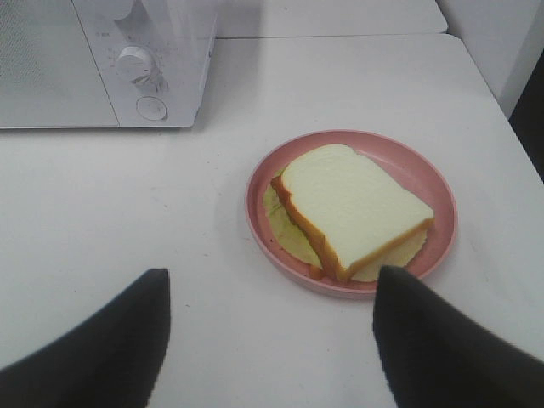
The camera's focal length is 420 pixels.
Q: Report the depth value at pixel (x=8, y=28).
A: 17.4 in
Q: Report the depth value at pixel (x=436, y=204).
A: 17.2 in
Q: Report the depth value at pixel (x=166, y=214).
A: 18.2 in
Q: Report the depth value at pixel (x=209, y=185).
A: 19.2 in
Q: Report the depth value at pixel (x=337, y=158).
A: 17.3 in
Q: Report the depth value at pixel (x=69, y=15).
A: 16.9 in
Q: Please give distance of pixel (x=209, y=185) from pixel (x=166, y=214).
A: 2.4 in
Q: what is distance of pixel (x=42, y=317) to the camera
A: 15.2 in
